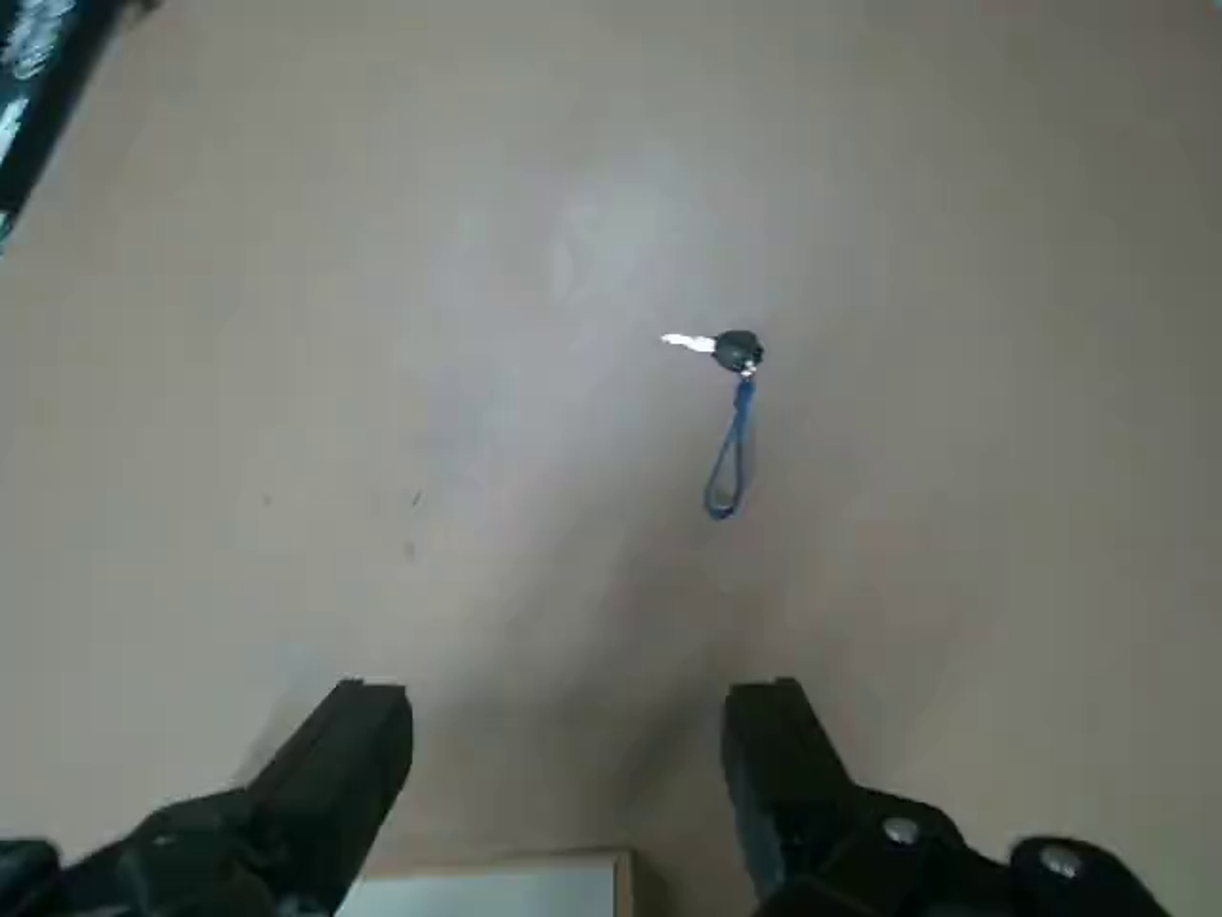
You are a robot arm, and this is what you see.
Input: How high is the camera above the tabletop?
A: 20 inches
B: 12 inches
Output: A: 20 inches
